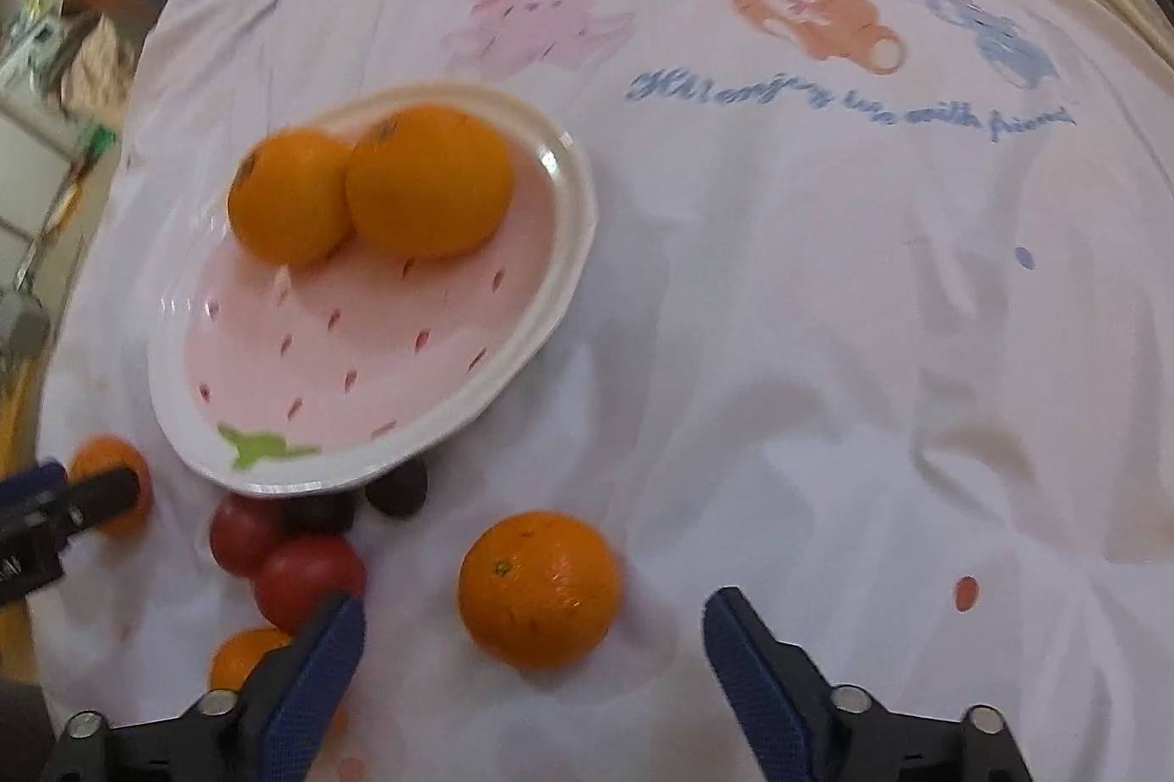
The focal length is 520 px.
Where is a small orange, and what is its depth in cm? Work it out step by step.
Pixel: (538, 589)
Edges: (467, 553), (610, 625)
Apparent span = √((610 - 467)² + (625 - 553)²) = 160 px
Actual span ≈ 4.1 cm
Depth = focal length × actual span / apparent span = 520 × 4.1 / 160 = 13.3 cm
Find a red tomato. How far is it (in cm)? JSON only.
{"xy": [312, 566], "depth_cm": 15.1}
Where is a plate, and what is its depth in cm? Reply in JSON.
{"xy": [290, 382], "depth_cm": 19.3}
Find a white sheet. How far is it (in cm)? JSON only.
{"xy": [861, 355], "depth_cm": 14.3}
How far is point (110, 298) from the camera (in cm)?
20.9
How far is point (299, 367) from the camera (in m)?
0.195
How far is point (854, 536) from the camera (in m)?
0.129
